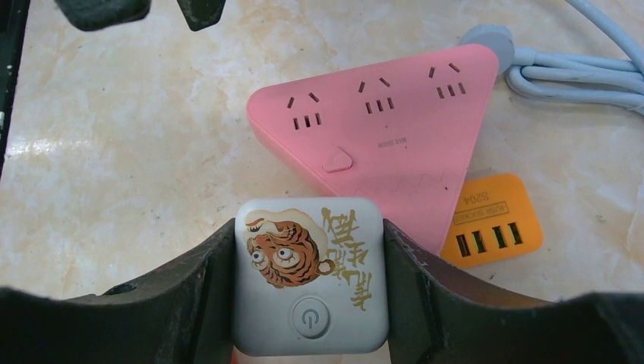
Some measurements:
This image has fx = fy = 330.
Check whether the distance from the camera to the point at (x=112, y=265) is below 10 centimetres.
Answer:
No
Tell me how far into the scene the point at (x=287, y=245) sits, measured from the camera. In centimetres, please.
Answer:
About 11.9 centimetres
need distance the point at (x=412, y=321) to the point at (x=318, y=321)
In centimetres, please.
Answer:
About 3.2 centimetres
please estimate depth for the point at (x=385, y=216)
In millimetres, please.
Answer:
About 166 millimetres
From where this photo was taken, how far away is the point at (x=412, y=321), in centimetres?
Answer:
About 9.8 centimetres
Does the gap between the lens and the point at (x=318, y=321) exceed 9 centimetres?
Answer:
Yes
